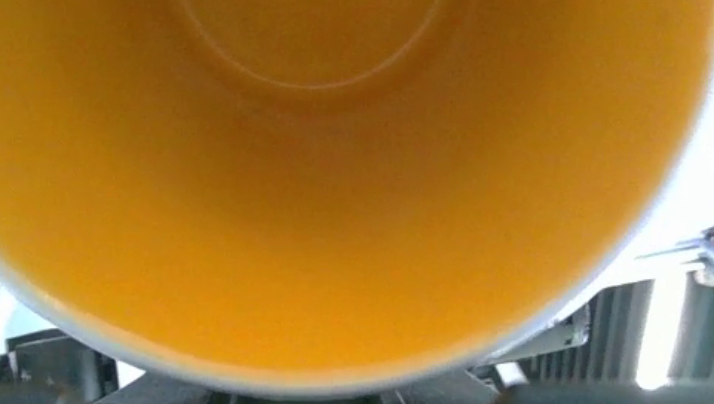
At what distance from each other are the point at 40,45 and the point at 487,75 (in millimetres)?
73

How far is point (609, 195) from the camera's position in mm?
78

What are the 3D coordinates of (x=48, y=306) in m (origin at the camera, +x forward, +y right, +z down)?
(0.066, -0.033, 0.011)

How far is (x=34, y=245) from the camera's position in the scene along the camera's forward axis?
2.74 inches

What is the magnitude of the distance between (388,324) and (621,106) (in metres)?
0.04

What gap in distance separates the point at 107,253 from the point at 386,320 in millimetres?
36

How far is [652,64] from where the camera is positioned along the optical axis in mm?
78

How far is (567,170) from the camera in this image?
87 mm

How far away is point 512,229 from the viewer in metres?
0.09

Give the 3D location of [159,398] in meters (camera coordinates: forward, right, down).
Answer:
(0.077, -0.024, 0.024)

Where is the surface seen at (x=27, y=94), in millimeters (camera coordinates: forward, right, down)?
(86, -46, -15)

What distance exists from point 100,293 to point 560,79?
69 mm

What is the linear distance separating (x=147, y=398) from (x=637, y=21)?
0.249 feet

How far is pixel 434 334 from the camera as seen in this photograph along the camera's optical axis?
0.254ft

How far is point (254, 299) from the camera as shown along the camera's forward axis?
8.4cm

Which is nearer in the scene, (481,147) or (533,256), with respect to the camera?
(533,256)

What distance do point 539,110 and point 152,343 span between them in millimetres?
64

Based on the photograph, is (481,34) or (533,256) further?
(481,34)

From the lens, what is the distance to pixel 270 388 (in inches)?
2.79

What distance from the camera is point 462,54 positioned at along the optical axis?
0.12 metres
